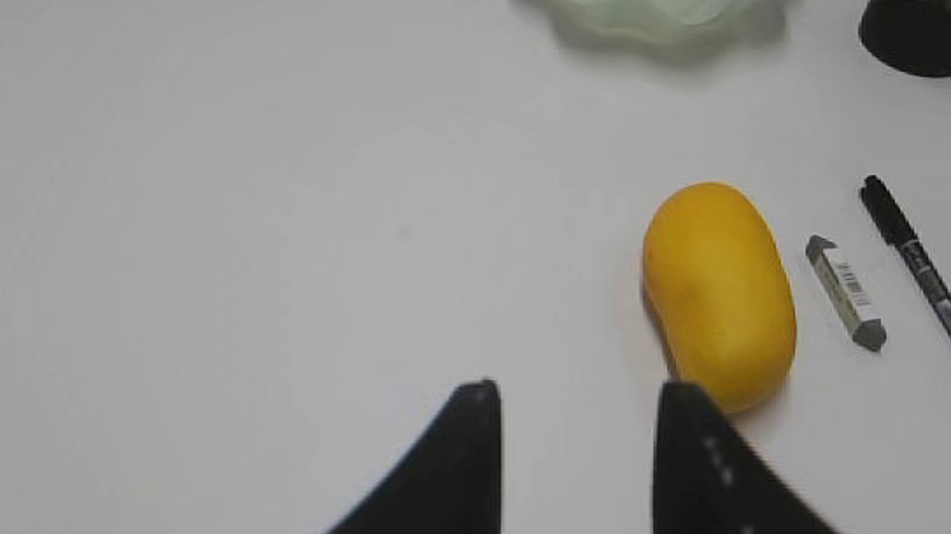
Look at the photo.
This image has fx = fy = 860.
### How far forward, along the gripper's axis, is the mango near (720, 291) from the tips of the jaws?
The mango near (720, 291) is 240mm ahead.

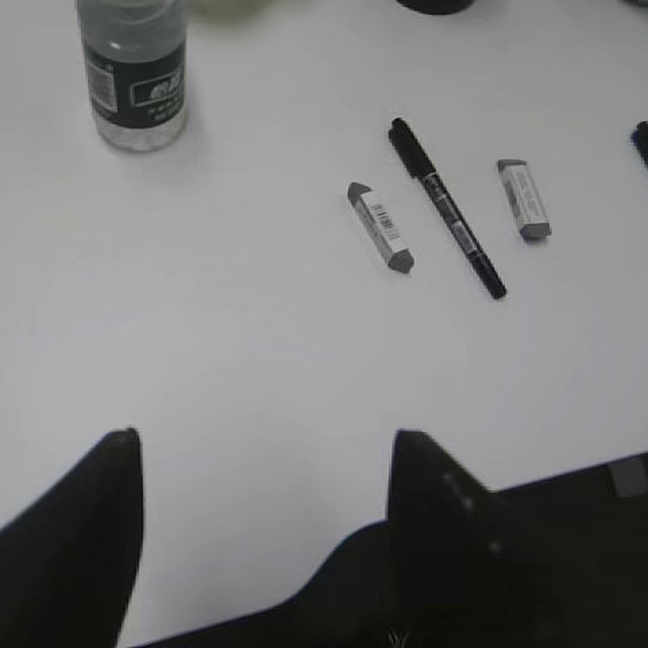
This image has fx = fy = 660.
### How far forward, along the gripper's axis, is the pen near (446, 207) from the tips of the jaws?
The pen near (446, 207) is 314mm ahead.

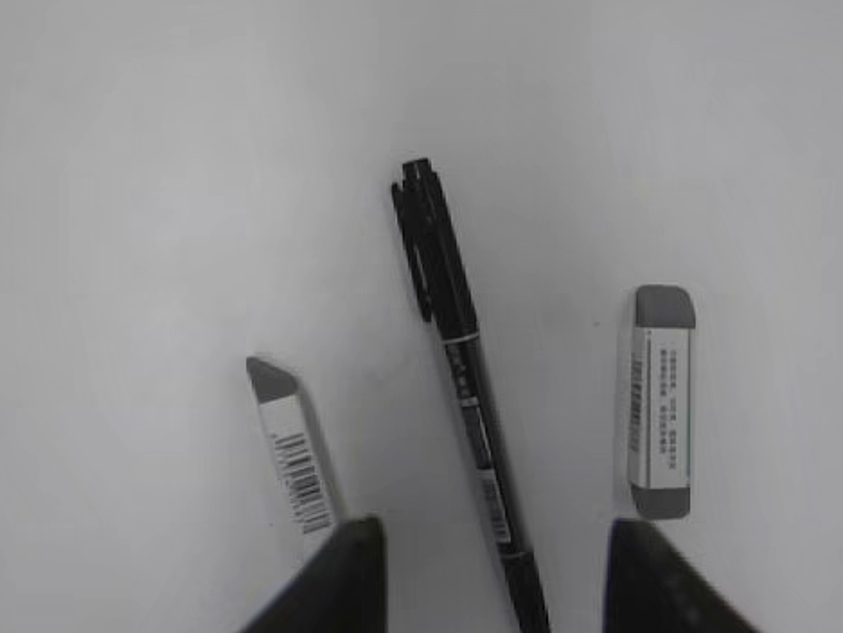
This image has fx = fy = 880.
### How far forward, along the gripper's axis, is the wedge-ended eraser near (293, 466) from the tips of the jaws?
The wedge-ended eraser near (293, 466) is 103mm ahead.

